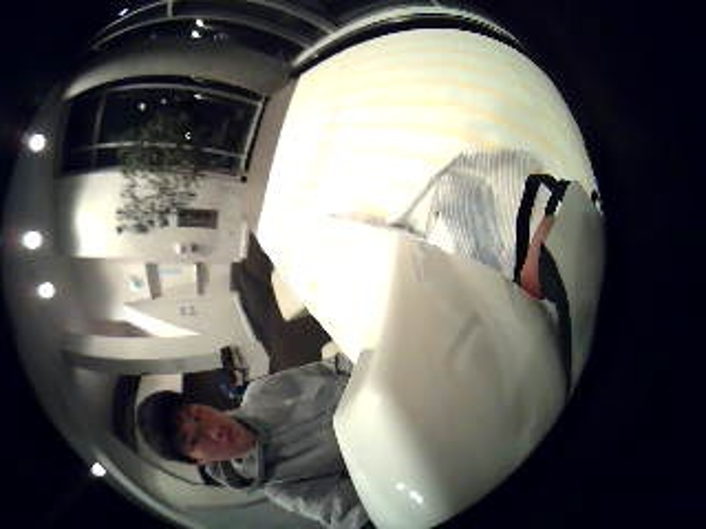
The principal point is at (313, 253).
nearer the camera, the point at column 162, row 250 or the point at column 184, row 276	the point at column 162, row 250
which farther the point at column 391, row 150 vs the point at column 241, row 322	the point at column 241, row 322
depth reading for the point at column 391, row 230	25 cm
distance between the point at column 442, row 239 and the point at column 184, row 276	412 cm
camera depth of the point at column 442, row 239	17 cm
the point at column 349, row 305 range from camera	38 cm
